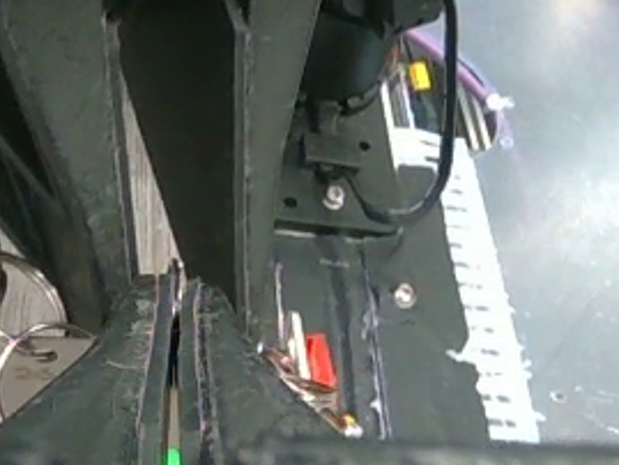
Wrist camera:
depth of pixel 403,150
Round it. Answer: 47 cm
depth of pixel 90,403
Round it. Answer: 9 cm
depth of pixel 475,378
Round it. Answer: 40 cm
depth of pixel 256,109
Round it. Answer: 15 cm
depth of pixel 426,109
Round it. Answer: 50 cm
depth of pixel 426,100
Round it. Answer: 50 cm
